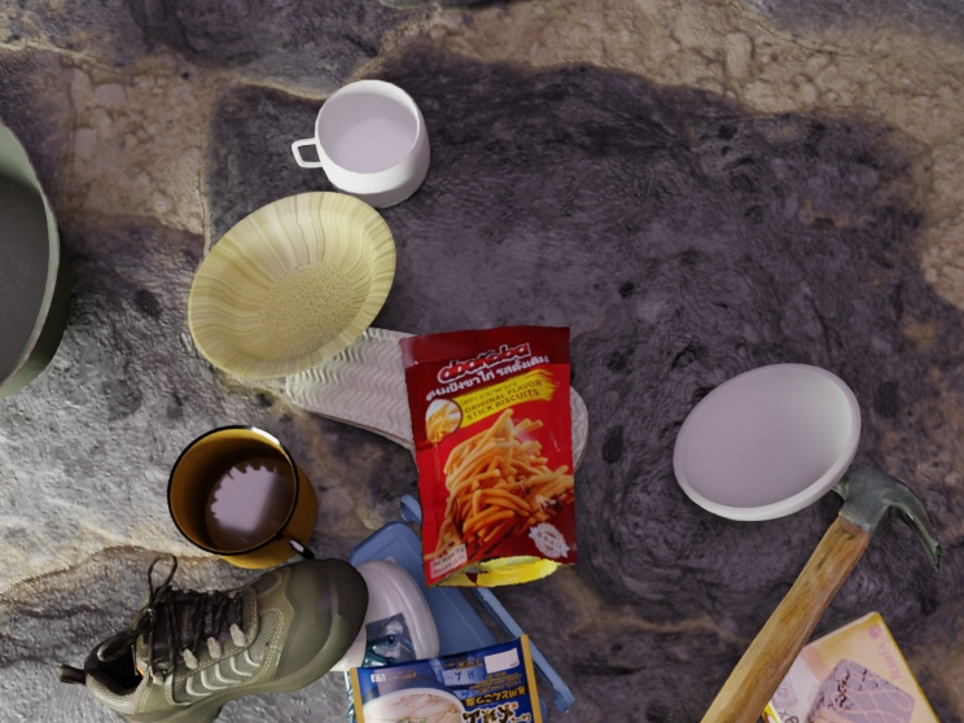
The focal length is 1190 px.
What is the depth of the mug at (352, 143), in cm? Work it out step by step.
Edge pixels: (319, 109), (426, 173)
Real size across the line of sight ~ 10.7 cm
Apparent size = sqrt((426 - 319)**2 + (173 - 109)**2) = 125 px
Depth = focal length * real size / apparent size = 1190 * 10.7 / 125 = 101.9 cm
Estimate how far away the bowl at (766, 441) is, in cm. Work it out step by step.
Edge pixels: (675, 441), (860, 441)
Real size across the line of sight ~ 14.5 cm
Apparent size = 860 - 675 = 185 px
Depth = focal length * real size / apparent size = 1190 * 14.5 / 185 = 93.3 cm
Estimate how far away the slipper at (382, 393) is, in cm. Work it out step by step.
Edge pixels: (311, 368), (582, 461)
Real size across the line of sight ~ 23.5 cm
Apparent size = sqrt((582 - 311)**2 + (461 - 368)**2) = 287 px
Depth = focal length * real size / apparent size = 1190 * 23.5 / 287 = 97.4 cm
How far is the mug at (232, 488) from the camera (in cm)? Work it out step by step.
Edge pixels: (166, 497), (316, 497)
Real size across the line of sight ~ 11.9 cm
Apparent size = 316 - 166 = 150 px
Depth = focal length * real size / apparent size = 1190 * 11.9 / 150 = 94.4 cm
